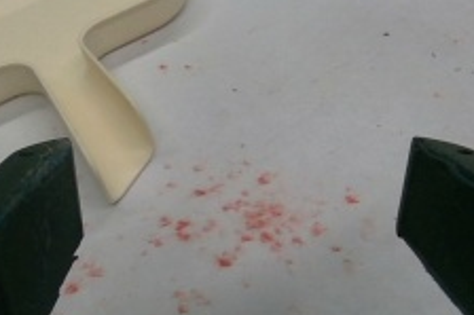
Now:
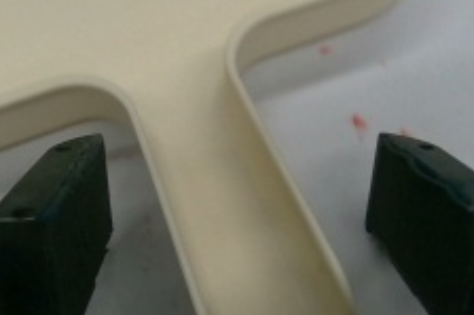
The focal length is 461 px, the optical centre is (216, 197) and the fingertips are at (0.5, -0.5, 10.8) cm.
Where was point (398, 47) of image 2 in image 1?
[183, 32]
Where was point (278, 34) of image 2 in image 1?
[114, 34]
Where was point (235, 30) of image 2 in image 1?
[87, 31]
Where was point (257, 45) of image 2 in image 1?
[105, 42]
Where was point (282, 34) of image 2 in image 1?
[117, 34]
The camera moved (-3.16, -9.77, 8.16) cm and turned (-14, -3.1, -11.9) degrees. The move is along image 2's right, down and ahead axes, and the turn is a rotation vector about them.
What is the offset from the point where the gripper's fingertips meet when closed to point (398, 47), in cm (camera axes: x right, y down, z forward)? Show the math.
In image 1: (183, 32)
Lens distortion: small
Without the rotation = (183, 32) rotated by (14, 3.1, 11.9) degrees = (257, -111)
Parallax in y = -111 - 47 = -158 px
Pixels from centre = -111 - 197 = -308 px
Depth = (focal length * move down - pixels from centre * move ahead) / parallax = (461 * (-9.77) - (-308) * 8.16) / (-158) = (-4503.97 - (-2513.28)) / (-158) = -1990.69 / (-158) = 12.6 cm
Right of the camera = (x - centre x) * depth / focal length = (398 - 216) * 12.6 / 461 = 5.0 cm
Down from the camera = (y - centre y) * depth / focal length = (47 - 197) * 12.6 / 461 = -4.1 cm
From the fingertips = (right, down, depth) - fingertips = (5.0, -4.1, 12.6) - (0.5, -0.5, 10.8) = (4.5, -3.6, 1.8) cm
Is that point where the fingertips would close? no
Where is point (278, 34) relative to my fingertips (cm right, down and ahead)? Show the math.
In image 1: (114, 34)
Lens distortion: small
Without the rotation = (114, 34) rotated by (14, 3.1, 11.9) degrees = (181, -123)
Parallax in y = -123 - 34 = -157 px
Pixels from centre = -123 - 197 = -320 px
Depth = (focal length * move down - pixels from centre * move ahead) / parallax = (461 * (-9.77) - (-320) * 8.16) / (-157) = (-4503.97 - (-2611.2)) / (-157) = -1892.77 / (-157) = 12.1 cm
Right of the camera = (x - centre x) * depth / focal length = (278 - 216) * 12.1 / 461 = 1.6 cm
Down from the camera = (y - centre y) * depth / focal length = (34 - 197) * 12.1 / 461 = -4.3 cm
From the fingertips = (right, down, depth) - fingertips = (1.6, -4.3, 12.1) - (0.5, -0.5, 10.8) = (1.1, -3.8, 1.3) cm
Is that point where the fingertips would close? no
